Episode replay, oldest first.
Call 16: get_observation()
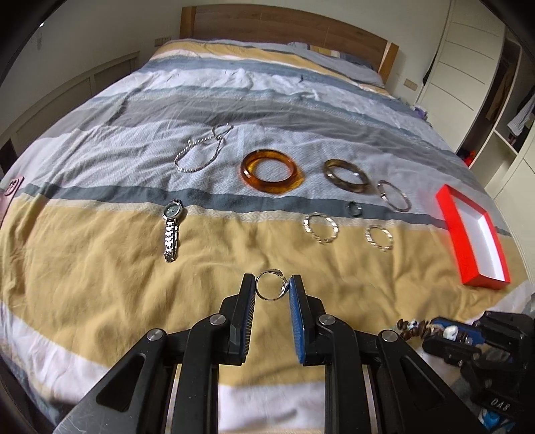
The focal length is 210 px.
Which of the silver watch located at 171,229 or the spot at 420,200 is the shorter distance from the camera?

The silver watch located at 171,229

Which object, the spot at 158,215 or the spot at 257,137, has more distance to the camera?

The spot at 257,137

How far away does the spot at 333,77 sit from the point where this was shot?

93.1 centimetres

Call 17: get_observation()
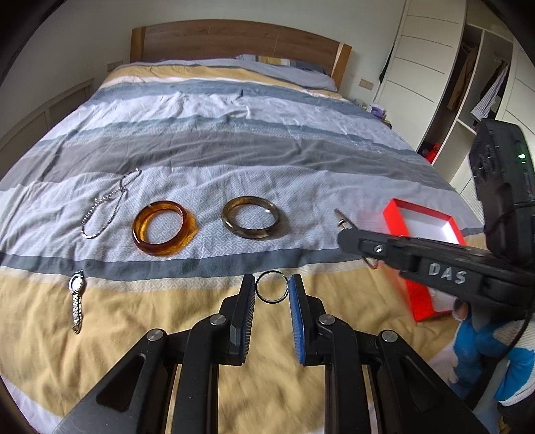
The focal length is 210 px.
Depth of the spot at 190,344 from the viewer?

6.2 centimetres

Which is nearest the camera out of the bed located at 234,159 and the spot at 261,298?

The spot at 261,298

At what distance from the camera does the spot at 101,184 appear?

24.8 centimetres

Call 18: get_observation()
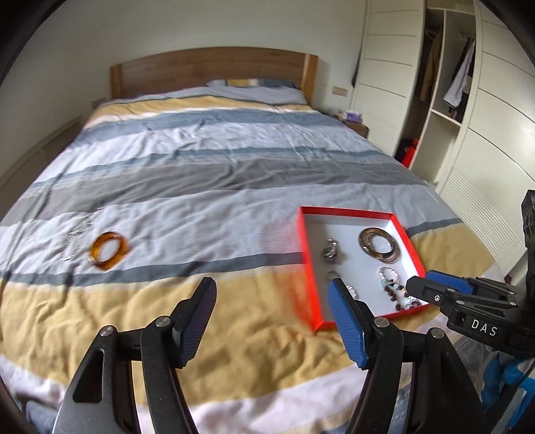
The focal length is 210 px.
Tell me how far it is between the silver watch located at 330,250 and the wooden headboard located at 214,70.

174.8 centimetres

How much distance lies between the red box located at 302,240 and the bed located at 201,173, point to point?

31.6 centimetres

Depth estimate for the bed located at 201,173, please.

47.8 centimetres

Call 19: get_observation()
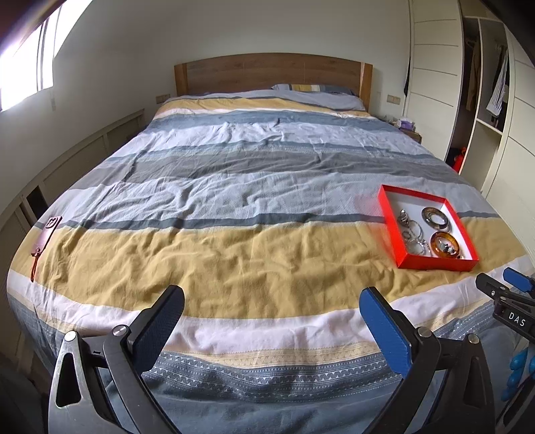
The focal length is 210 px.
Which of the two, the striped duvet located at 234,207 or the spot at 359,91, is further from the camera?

The spot at 359,91

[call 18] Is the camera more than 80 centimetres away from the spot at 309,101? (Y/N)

Y

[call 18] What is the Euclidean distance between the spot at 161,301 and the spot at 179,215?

17.7 centimetres

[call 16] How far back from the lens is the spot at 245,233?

20.3 centimetres

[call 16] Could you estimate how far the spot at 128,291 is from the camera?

14.1 centimetres

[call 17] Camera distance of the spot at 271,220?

27.0 centimetres

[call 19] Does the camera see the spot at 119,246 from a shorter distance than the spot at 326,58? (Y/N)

Y

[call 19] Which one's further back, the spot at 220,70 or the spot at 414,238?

The spot at 220,70

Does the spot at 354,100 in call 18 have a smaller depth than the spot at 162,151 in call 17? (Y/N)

N

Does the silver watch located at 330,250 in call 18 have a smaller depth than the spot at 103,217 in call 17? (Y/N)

N

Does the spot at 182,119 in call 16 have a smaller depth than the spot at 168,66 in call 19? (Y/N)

Y

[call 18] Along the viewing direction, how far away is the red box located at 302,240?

31.7 centimetres

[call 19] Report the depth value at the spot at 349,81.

148.0 centimetres

